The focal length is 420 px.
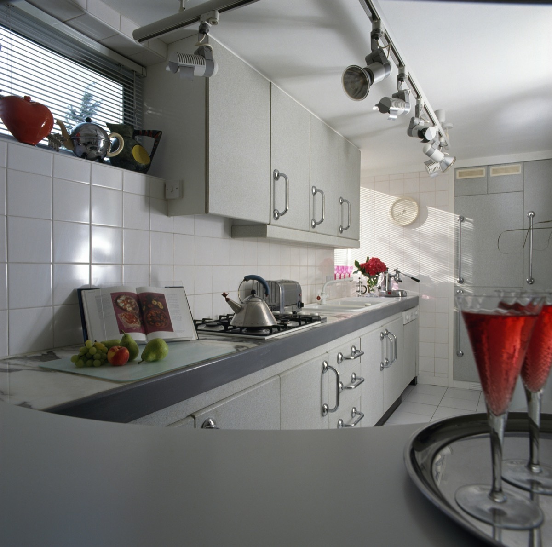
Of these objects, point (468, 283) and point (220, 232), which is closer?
point (220, 232)

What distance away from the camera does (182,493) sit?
421mm

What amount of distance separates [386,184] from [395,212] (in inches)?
13.9

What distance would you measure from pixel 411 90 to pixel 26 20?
6.60ft

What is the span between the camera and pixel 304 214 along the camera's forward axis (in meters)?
2.74

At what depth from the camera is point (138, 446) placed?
546 mm

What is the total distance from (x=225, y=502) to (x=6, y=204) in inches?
55.5

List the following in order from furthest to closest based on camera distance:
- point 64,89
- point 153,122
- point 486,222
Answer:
point 486,222
point 153,122
point 64,89

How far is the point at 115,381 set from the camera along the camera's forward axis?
110cm

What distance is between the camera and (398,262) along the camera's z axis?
15.3 ft

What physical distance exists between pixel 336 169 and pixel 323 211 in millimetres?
480

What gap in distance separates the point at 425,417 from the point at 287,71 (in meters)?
2.82

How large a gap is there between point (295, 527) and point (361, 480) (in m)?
0.11

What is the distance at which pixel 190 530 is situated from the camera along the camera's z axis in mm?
360

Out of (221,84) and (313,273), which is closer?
(221,84)

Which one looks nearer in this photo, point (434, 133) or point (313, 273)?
point (434, 133)

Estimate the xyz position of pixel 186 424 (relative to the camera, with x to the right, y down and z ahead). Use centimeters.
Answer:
(-27, 46, 127)

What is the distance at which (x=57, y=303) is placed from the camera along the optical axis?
5.21 feet

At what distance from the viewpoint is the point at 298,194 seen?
2.67 m

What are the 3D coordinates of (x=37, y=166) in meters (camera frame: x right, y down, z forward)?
(-0.86, -0.38, 1.51)

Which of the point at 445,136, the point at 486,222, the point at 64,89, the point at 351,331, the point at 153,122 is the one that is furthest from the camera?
the point at 486,222

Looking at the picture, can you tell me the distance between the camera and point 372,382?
297cm

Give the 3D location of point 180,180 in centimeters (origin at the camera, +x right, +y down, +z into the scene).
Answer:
(-46, -45, 200)
